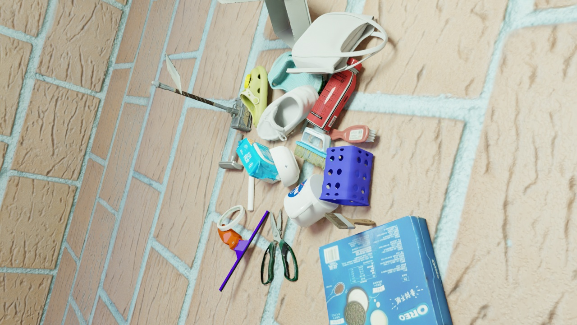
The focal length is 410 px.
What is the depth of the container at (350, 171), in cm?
88.3
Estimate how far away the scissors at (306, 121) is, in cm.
105.3
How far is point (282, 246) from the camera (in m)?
1.06
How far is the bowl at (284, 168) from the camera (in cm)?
104.2
